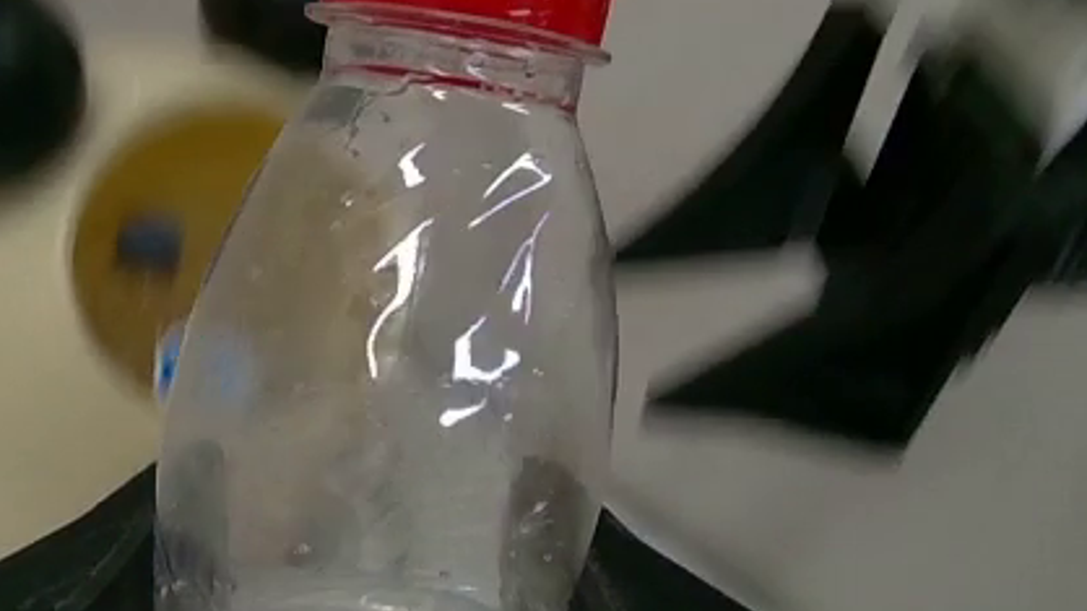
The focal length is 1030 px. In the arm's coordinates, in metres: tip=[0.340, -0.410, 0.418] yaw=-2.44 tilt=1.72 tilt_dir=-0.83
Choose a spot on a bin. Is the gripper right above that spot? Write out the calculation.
Bin: pixel (74, 360)
Going straight down, the gripper lands at: (366, 479)
Offset right in the image ~ -0.072 m
Offset up in the image ~ 0.138 m
Image right, in the arm's axes = (cos(yaw), sin(yaw)) = (cos(-2.44), sin(-2.44)) = (-0.764, -0.645)
Image up, in the arm's axes = (-sin(yaw), cos(yaw)) = (0.645, -0.764)
Move = offset right * image right + offset up * image up = -0.072 * (-0.764, -0.645) + 0.138 * (0.645, -0.764) = (0.144, -0.059) m
Target = tip + move = (0.340, -0.410) + (0.144, -0.059) = (0.484, -0.469) m
Length of the move = sqrt(0.144**2 + (-0.059)**2) = 0.156 m
Lined up (within 0.02 m)? 0.156 >= 0.02, so no
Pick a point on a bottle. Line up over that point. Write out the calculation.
Bottle: pixel (396, 438)
Going straight down, the gripper lands at: (366, 479)
Offset right in the image ~ -0.006 m (measured in the arm's xy plane; from this camera angle, the point appears right of the landing spot)
Offset up in the image ~ -0.037 m (measured in the arm's xy plane; from this camera angle, the point appears above the landing spot)
Image right, in the arm's axes = (cos(yaw), sin(yaw)) = (cos(-2.44), sin(-2.44)) = (-0.764, -0.645)
Image up, in the arm's axes = (-sin(yaw), cos(yaw)) = (0.645, -0.764)
Move = offset right * image right + offset up * image up = -0.006 * (-0.764, -0.645) + (-0.037) * (0.645, -0.764) = (-0.019, 0.032) m
Target = tip + move = (0.340, -0.410) + (-0.019, 0.032) = (0.321, -0.378) m
Length of the move = sqrt((-0.019)**2 + 0.032**2) = 0.037 m
Lined up before moving (within 0.02 m)? 0.037 >= 0.02, so no
